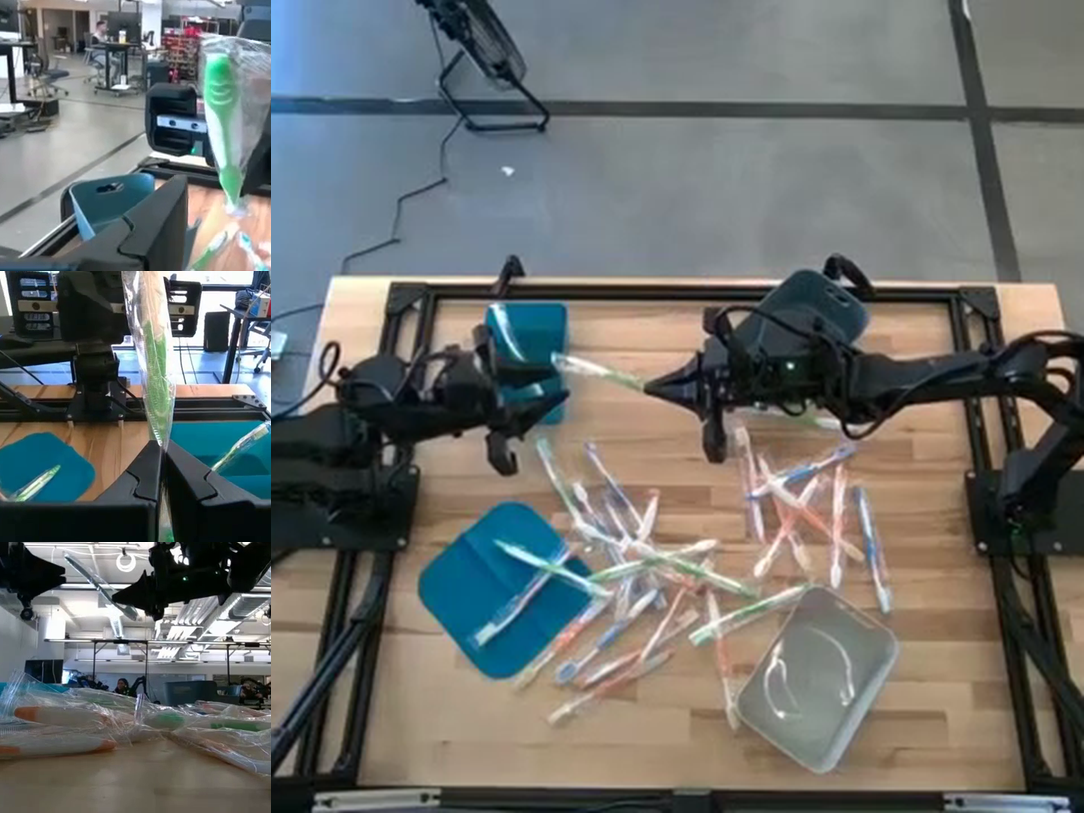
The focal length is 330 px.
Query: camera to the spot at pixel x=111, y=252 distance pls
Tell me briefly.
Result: Estimated at 0.06 m.
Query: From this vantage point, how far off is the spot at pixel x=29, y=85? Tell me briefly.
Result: Estimated at 5.75 m.
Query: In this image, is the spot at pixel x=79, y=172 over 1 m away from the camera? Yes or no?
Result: yes
